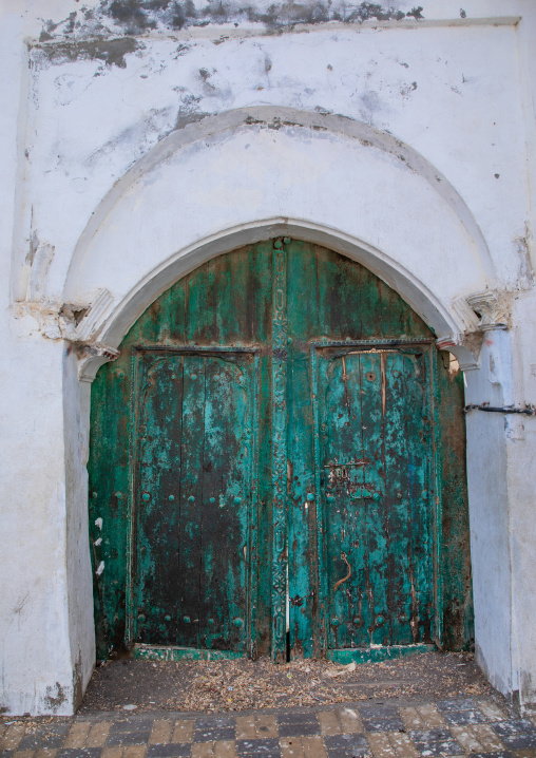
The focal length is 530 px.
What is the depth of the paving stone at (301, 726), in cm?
239.8
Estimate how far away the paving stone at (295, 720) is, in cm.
246.5
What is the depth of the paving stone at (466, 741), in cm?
231.4
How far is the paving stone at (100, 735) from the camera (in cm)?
237.3
